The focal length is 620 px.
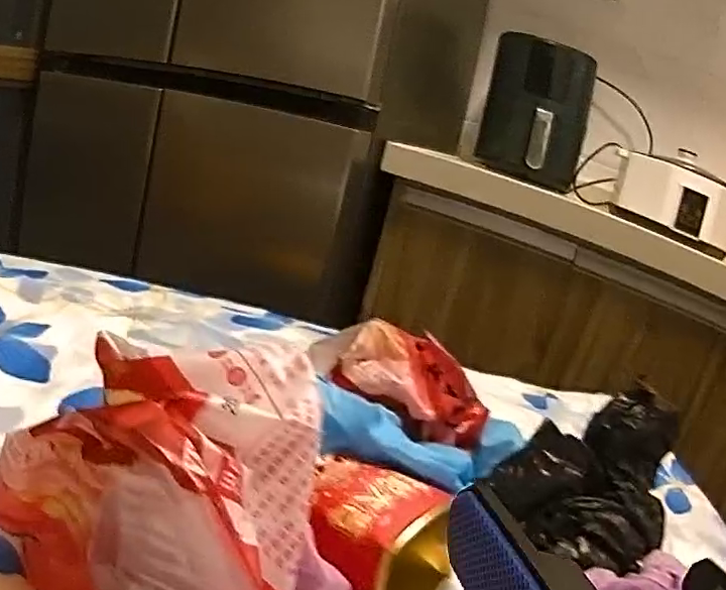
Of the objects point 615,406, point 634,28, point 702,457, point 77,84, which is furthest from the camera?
point 634,28

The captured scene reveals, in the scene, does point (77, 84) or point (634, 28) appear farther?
point (634, 28)

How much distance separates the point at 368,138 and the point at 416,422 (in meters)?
0.730

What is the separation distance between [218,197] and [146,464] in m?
0.879

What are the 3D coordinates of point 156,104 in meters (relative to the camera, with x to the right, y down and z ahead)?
(-0.337, -0.330, 0.971)

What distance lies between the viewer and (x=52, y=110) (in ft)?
3.504

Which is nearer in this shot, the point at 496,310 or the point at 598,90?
the point at 496,310

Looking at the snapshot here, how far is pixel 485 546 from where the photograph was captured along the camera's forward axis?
0.101 meters

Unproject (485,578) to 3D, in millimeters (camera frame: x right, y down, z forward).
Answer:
(24, 48, 99)

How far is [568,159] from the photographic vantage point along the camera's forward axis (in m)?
1.205

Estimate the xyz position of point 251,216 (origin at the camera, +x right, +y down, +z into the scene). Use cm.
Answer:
(-17.2, -12.4, 95.1)

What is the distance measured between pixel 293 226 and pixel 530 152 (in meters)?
0.525

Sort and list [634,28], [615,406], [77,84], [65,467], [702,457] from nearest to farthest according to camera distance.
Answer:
[65,467] < [615,406] < [702,457] < [77,84] < [634,28]

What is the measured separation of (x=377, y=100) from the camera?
90.1cm

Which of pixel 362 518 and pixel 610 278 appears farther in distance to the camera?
pixel 610 278

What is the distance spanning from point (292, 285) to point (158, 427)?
82.5cm

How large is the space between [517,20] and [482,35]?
10.1cm

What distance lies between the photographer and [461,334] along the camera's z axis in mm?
1000

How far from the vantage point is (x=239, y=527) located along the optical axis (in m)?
0.136

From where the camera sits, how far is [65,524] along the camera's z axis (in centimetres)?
14.6

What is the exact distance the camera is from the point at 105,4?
97.4 centimetres

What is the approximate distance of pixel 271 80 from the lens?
2.932 feet

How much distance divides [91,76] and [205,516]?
3.636ft
